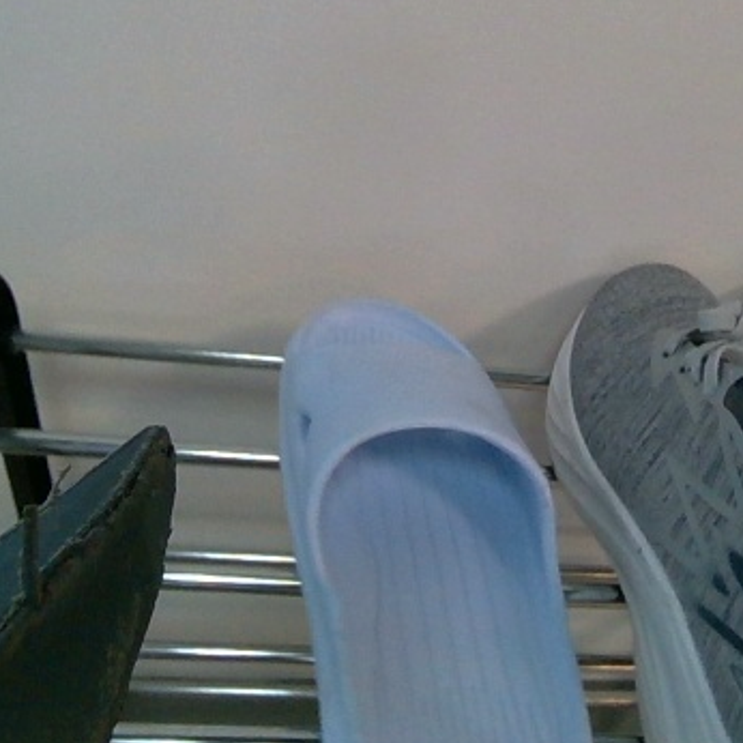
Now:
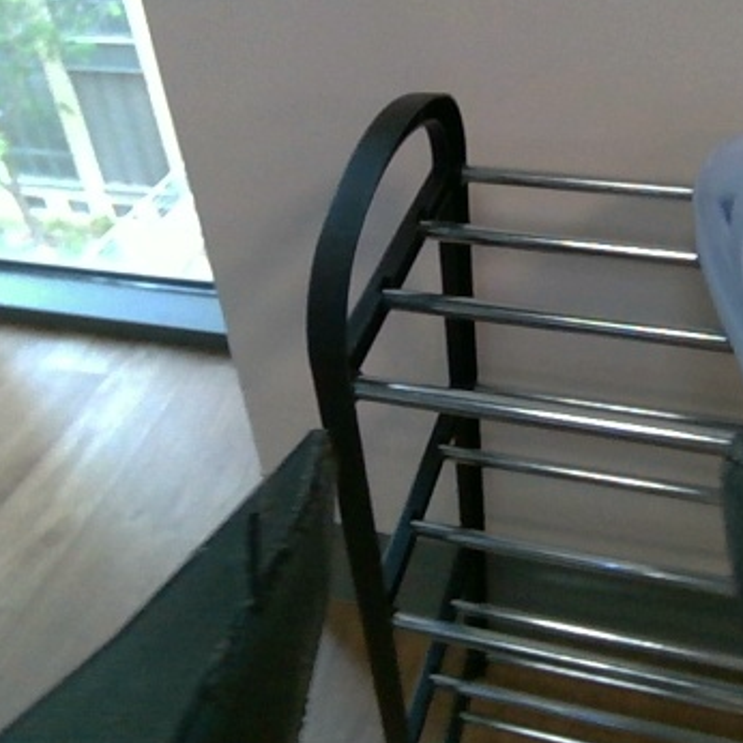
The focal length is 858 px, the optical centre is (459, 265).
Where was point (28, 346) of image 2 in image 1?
out of view
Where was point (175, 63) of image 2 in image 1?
out of view
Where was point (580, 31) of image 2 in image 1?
[156, 175]
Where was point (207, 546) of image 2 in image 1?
on the gripper
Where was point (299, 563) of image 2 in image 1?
on the gripper
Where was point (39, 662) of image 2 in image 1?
out of view
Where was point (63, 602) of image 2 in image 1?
out of view
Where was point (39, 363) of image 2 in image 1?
out of view
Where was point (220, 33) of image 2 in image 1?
out of view
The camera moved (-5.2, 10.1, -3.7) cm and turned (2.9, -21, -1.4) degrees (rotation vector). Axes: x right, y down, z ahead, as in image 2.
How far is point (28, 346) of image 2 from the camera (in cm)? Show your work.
Match in image 1: out of view, so can't triangulate
Depth ≈ 117.7 cm
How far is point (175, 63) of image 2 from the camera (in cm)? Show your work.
Match in image 1: out of view, so can't triangulate
Depth ≈ 51.6 cm
